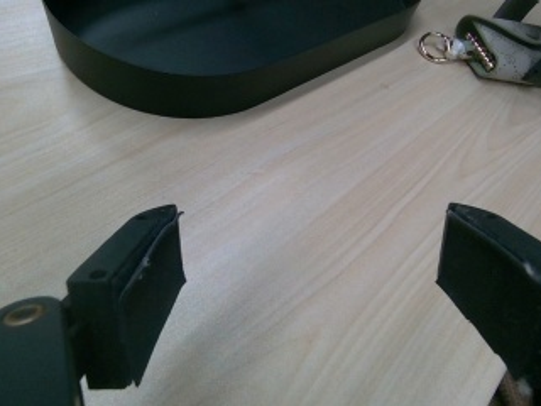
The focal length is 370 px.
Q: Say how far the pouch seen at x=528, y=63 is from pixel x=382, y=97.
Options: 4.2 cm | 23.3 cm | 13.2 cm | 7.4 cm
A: 13.2 cm
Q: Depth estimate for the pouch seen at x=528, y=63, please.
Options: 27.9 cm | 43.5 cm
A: 27.9 cm
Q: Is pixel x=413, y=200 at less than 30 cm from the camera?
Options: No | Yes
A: Yes
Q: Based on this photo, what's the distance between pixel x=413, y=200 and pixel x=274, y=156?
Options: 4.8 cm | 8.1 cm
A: 8.1 cm
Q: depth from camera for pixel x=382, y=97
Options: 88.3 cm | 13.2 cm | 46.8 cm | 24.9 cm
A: 24.9 cm
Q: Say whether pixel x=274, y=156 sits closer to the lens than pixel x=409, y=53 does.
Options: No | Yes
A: Yes
